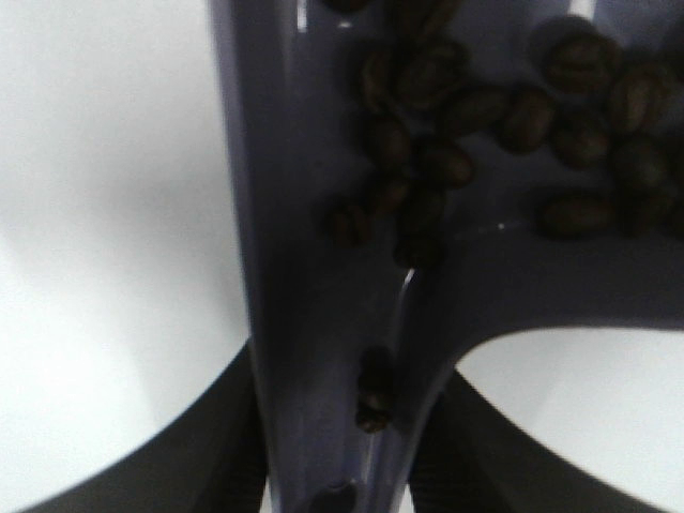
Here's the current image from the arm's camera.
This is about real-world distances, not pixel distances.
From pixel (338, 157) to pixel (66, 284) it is 56 millimetres.
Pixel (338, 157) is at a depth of 97 millimetres.
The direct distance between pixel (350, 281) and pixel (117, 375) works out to 56 millimetres.
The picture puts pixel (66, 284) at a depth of 99 millimetres.
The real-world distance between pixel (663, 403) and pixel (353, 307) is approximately 68 millimetres.
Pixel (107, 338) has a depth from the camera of 110 millimetres.
